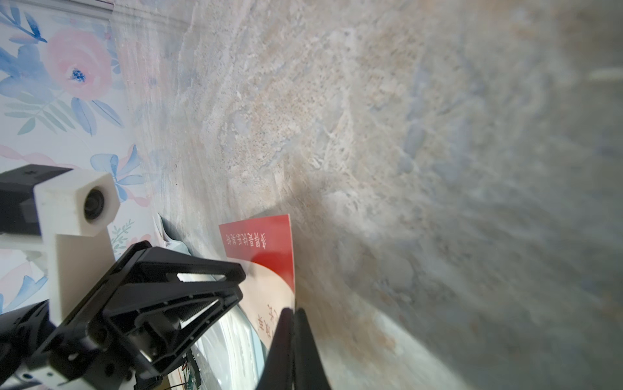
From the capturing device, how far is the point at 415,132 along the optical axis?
2.72 inches

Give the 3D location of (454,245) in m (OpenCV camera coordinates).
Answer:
(0.048, 0.015, 0.067)

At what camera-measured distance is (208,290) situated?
15.2 cm

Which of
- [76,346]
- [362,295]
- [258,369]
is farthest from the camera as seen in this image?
[258,369]

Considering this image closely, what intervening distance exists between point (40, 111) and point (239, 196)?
0.68 metres

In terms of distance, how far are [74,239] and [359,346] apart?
17.5 centimetres

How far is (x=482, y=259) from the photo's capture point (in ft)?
0.20

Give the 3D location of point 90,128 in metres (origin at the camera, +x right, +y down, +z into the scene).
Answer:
(-0.549, -0.164, 0.576)

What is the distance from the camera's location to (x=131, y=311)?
14.0cm

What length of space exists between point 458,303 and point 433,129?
2.03 inches

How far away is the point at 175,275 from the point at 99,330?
0.06 meters

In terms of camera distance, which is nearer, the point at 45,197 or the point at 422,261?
the point at 422,261

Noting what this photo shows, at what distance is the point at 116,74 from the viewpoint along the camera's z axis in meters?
0.58

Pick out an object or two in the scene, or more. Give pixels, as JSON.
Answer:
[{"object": "card", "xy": [270, 257]}]

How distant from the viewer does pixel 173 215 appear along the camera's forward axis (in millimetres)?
379

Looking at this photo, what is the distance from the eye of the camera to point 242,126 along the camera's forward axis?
14.9cm

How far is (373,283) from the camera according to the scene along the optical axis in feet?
0.30
